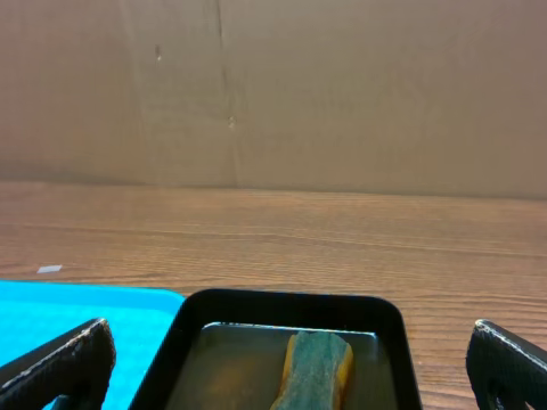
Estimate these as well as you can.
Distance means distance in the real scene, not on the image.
distance from point column 217, row 283 to point column 48, row 164 is roughly forty-nine centimetres
Between point column 48, row 164 and point column 499, row 190, the one closer to the camera is point column 499, row 190.
In camera coordinates, point column 217, row 283 has a depth of forty-two centimetres.
